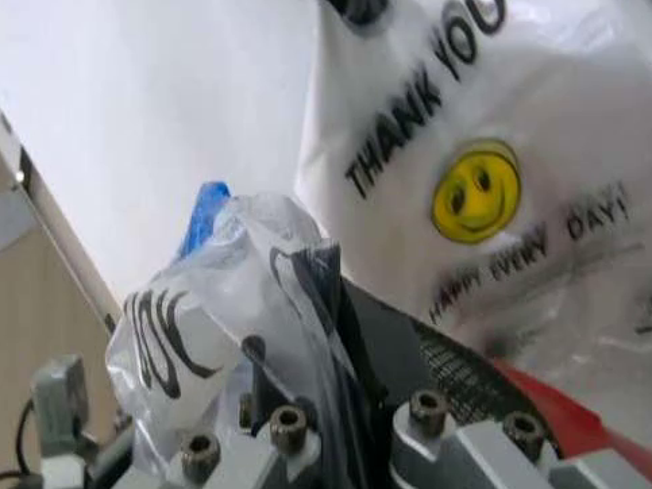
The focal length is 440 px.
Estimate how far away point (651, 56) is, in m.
0.243
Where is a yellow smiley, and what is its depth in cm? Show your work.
Location: (477, 195)
Edges: (456, 240), (504, 143)
Size in pixels = sqrt((504 - 456)**2 + (240 - 143)**2) = 108 px
Real size ~ 9.5 cm
Depth = focal length * real size / size in pixels = 440 * 9.5 / 108 = 38.7 cm
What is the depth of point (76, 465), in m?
0.341
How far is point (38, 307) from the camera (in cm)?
212.1
